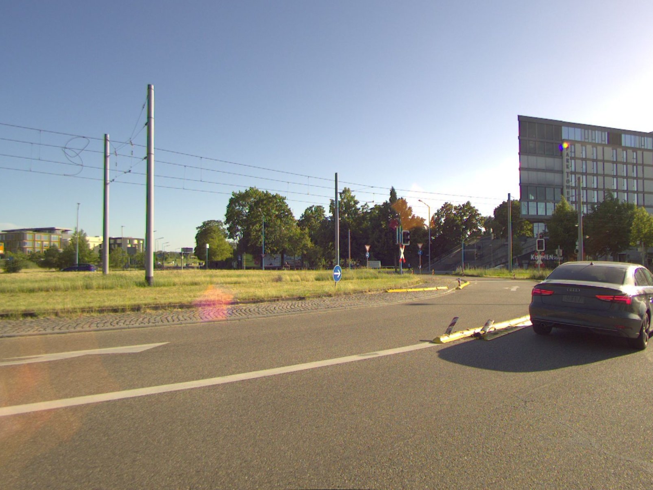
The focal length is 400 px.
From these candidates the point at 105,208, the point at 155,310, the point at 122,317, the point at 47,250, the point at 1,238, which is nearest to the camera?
the point at 122,317

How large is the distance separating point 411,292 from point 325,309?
16.6 feet

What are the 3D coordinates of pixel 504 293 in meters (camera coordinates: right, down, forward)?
(6.85, 1.81, 15.28)

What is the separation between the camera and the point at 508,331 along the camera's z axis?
7.86 meters

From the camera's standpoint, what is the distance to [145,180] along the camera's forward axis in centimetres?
1789

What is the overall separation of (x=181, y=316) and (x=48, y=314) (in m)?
2.91

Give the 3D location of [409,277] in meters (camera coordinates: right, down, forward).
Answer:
(4.44, 1.66, 21.33)

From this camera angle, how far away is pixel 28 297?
1097 cm

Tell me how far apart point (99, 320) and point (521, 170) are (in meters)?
83.1

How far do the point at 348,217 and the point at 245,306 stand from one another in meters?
56.0

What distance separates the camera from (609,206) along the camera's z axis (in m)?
63.8

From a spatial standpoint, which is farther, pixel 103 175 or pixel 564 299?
pixel 103 175

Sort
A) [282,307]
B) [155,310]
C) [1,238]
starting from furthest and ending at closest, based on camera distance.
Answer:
1. [1,238]
2. [282,307]
3. [155,310]

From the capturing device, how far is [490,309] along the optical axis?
10664 millimetres

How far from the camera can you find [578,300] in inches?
246

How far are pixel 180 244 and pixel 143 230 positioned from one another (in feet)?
159

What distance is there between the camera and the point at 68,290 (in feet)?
45.0

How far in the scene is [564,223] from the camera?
6193cm

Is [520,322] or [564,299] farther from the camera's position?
[520,322]

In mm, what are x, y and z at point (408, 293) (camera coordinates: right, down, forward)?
(2934, 1667, 14255)

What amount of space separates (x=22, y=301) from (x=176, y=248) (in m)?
56.4

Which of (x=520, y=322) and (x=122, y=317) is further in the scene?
(x=122, y=317)

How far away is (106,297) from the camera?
424 inches
